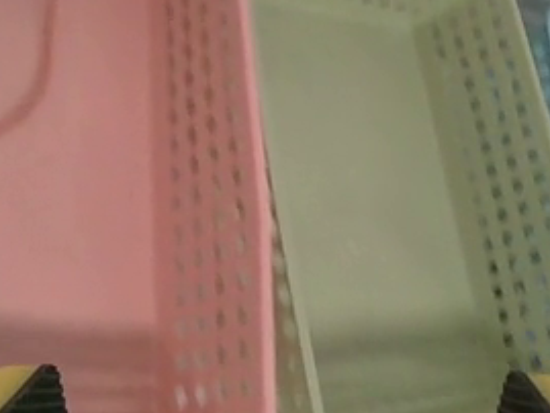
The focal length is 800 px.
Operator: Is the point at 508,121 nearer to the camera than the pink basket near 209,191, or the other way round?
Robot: The pink basket near 209,191
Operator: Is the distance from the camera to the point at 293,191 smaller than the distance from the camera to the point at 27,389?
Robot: No
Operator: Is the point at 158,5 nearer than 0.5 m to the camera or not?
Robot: Yes
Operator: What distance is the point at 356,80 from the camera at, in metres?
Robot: 0.508 m
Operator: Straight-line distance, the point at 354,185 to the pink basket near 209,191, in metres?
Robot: 0.142 m
